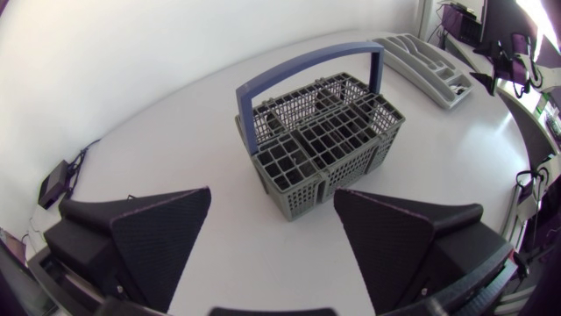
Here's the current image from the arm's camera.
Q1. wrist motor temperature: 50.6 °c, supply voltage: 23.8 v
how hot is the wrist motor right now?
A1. the wrist motor is at 50.6 °c.

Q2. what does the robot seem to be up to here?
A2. it looks like the open gripper is facing a basket, maybe to pick it up, though the exact task isn't clear.

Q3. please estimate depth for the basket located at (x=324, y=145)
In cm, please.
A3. ~23.6 centimeters

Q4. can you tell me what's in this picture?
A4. a grey basket with divided compartments and a blue handle sits on a white table in front of two black gripper fingers, with a grey tray further back.

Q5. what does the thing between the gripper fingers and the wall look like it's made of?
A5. plastic

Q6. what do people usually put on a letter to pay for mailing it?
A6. a postage stamp

